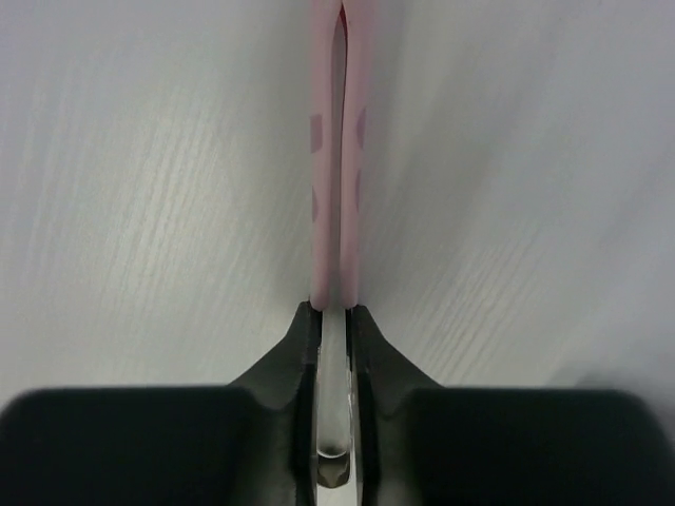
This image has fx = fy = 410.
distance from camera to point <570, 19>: 11.5 cm
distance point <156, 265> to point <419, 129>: 10.0 cm
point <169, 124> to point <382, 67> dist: 6.7 cm
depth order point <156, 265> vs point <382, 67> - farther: Point <156, 265>
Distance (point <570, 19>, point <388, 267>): 9.0 cm
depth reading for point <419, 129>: 12.6 cm
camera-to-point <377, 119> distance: 12.6 cm
